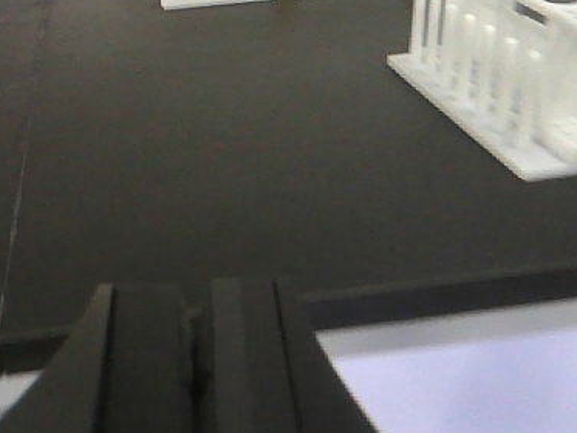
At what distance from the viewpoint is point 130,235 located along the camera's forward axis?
0.457 meters

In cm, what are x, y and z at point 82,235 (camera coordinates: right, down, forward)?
(-12.5, 1.2, 45.6)

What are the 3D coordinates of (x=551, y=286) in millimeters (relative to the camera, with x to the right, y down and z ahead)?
(140, 37, 442)

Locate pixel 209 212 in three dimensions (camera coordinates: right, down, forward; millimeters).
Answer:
(-49, -2, 480)

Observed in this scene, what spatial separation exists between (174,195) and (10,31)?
425 millimetres

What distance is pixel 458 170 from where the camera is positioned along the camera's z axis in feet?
1.720

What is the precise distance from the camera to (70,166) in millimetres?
530

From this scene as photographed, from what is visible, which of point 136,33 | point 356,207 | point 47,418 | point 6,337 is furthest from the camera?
point 136,33

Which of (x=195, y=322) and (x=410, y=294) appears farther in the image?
(x=410, y=294)

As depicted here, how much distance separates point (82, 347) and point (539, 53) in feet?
1.563

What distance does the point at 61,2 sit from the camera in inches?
35.12

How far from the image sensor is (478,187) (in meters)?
0.506

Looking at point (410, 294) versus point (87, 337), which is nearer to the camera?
point (87, 337)

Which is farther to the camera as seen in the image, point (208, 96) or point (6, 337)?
point (208, 96)

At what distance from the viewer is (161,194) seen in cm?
49.8

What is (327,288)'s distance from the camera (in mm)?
417

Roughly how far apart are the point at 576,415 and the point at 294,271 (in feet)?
2.917

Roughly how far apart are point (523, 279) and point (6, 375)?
10.89 inches

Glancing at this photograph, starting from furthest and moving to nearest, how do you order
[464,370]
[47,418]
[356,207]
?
[464,370] > [356,207] > [47,418]

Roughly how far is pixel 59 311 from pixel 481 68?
1.142 ft

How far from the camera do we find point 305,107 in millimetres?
617

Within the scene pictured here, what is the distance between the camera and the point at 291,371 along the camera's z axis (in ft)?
0.313

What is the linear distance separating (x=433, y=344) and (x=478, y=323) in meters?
0.027
